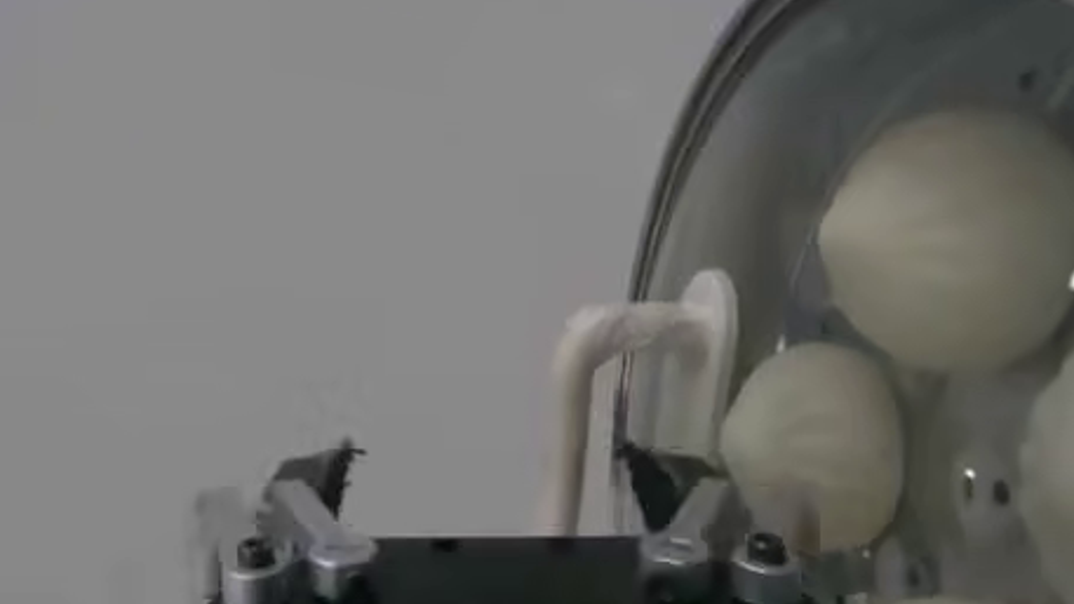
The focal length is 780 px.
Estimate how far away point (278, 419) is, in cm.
50.2
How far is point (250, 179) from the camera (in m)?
0.50
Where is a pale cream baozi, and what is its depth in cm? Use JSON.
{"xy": [811, 440], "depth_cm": 25.5}
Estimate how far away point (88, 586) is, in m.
0.49
